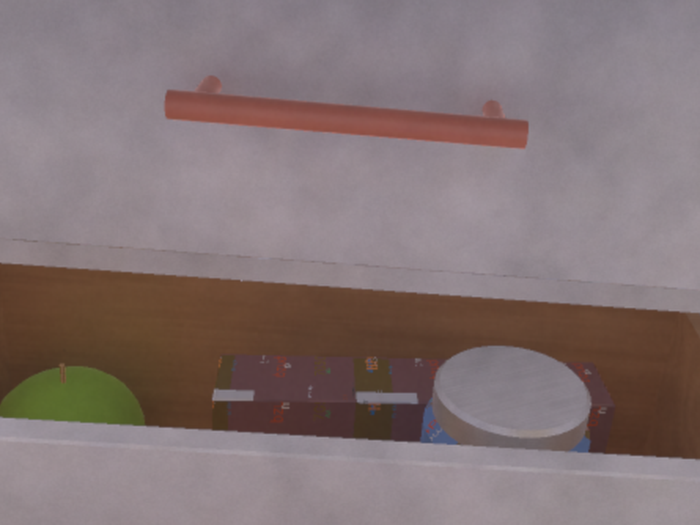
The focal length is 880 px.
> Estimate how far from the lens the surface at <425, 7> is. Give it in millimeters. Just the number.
338
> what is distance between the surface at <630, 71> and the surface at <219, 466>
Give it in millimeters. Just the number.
216
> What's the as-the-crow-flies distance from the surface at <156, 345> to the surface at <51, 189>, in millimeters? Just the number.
147
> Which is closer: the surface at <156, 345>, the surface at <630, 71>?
surface at <630, 71>
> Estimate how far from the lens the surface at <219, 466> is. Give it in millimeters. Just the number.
305
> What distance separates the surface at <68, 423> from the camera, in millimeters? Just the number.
313
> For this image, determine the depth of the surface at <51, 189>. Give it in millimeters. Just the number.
381
